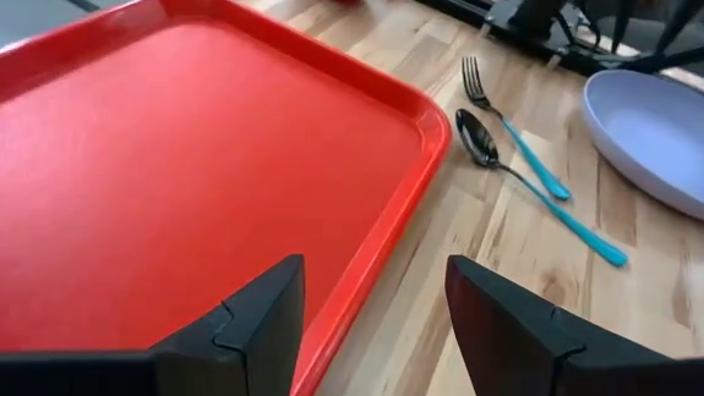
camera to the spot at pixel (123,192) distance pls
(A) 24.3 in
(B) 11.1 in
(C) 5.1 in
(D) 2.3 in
(B)
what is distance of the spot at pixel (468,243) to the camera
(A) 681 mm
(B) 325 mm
(B)
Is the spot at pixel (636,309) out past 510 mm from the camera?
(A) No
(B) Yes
(A)
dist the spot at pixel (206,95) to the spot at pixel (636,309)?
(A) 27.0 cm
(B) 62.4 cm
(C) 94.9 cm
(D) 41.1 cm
(D)
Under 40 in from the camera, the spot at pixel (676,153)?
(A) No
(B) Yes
(B)
